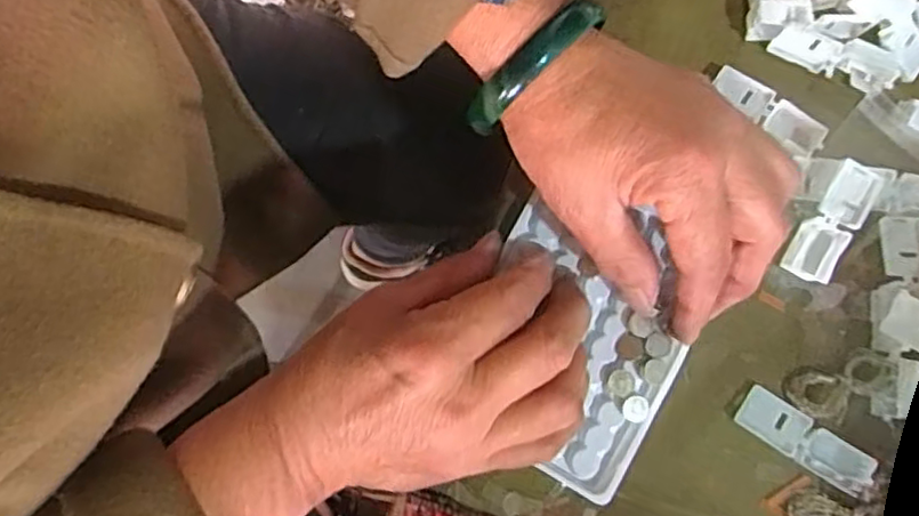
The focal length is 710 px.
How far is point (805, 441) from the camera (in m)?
0.298
